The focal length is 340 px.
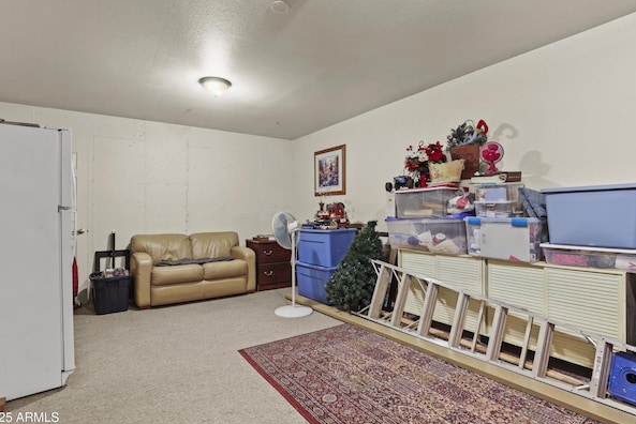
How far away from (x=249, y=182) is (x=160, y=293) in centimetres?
233

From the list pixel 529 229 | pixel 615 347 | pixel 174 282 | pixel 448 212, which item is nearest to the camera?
pixel 615 347

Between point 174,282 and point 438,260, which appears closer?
point 438,260

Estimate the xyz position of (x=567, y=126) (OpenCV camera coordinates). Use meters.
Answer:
(1.95, -0.66, 2.57)

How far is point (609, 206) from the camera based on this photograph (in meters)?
2.03

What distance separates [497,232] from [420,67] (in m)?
1.66

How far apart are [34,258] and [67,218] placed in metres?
0.29

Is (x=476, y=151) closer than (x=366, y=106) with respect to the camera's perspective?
Yes

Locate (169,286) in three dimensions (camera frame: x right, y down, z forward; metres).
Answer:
(-1.79, 0.90, 4.14)

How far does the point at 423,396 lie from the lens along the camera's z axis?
6.68 feet

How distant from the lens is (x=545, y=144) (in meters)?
2.70

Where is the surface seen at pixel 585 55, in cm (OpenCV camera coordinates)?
(200, -118, 246)

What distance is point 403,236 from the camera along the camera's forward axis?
11.1ft

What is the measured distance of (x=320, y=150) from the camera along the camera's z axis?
213 inches

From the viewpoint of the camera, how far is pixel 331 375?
232cm

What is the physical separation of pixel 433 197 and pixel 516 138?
0.85 meters

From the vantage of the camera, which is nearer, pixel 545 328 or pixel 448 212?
pixel 545 328

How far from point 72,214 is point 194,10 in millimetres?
1592

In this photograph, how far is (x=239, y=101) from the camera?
4.04m

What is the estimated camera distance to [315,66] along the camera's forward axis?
310 centimetres

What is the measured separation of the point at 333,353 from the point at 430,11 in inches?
102

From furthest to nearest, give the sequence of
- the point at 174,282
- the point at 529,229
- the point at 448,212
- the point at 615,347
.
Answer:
the point at 174,282 → the point at 448,212 → the point at 529,229 → the point at 615,347

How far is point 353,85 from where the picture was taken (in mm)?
3543
